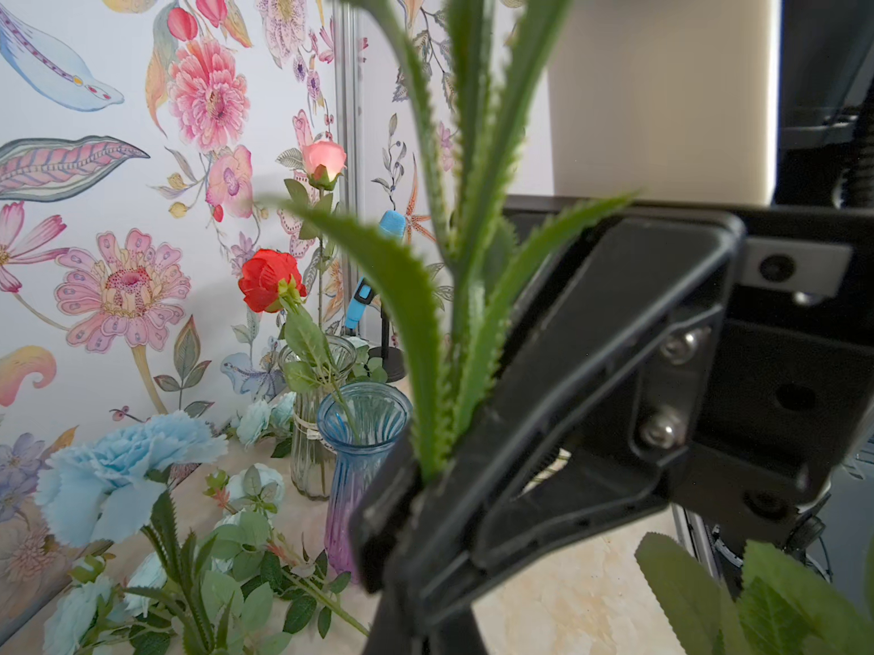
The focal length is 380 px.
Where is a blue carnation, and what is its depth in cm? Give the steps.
Position in the image: (96, 497)
Opposite edges: (115, 431), (147, 520)
Apparent size = √((147 - 115)² + (520 - 431)²) = 95 px
Actual size ≈ 4.1 cm
Depth = focal length · actual size / apparent size = 380 · 4.1 / 95 = 16.4 cm
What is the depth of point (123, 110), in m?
0.405
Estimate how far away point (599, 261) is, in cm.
7.2
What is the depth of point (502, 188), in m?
0.047
